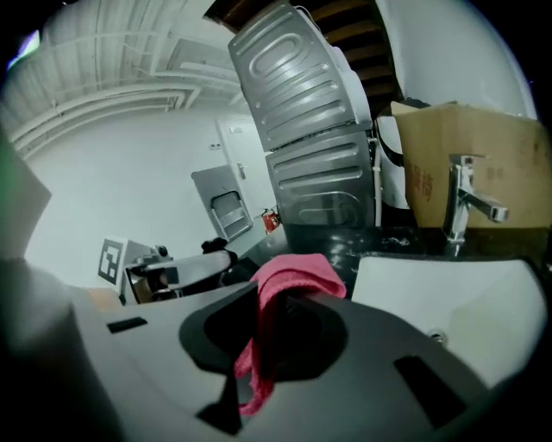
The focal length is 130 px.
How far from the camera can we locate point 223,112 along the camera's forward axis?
6.344ft

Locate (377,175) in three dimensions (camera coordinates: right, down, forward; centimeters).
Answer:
(42.4, -17.4, 41.1)

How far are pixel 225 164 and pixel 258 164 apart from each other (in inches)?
34.08

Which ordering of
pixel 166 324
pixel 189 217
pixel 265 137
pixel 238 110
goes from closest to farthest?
pixel 166 324
pixel 265 137
pixel 189 217
pixel 238 110

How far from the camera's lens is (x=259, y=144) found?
8.389ft

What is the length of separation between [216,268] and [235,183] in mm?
2011

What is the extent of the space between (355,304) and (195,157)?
7.271 ft

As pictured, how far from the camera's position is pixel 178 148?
1.49 metres

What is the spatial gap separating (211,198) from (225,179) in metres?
0.38

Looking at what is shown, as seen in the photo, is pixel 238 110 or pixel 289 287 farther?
pixel 238 110

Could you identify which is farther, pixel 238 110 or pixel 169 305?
pixel 238 110

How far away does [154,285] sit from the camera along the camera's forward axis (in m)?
0.11

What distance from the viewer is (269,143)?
619 millimetres

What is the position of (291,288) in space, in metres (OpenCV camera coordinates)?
(0.016, 0.048, 0.084)

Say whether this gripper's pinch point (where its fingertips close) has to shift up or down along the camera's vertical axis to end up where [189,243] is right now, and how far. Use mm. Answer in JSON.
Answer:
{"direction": "down", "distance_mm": 281}

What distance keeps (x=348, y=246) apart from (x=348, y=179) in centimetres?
35.1

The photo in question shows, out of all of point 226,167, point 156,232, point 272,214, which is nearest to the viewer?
point 272,214

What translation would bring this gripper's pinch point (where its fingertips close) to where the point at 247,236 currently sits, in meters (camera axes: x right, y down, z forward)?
(-0.305, 0.183, 1.782)

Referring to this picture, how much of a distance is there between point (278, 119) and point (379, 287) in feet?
2.32

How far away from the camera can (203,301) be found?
0.07 m

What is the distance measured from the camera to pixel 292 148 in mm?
563

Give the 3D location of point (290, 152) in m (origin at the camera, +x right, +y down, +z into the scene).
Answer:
(0.101, -0.325, 0.580)

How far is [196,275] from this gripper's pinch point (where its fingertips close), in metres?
0.07

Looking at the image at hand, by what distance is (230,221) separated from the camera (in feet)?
6.17

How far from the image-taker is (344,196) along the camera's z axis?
519mm

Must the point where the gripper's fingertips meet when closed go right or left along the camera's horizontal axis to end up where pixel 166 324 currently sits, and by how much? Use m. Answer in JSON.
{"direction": "left", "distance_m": 0.039}

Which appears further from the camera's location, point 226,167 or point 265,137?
point 226,167
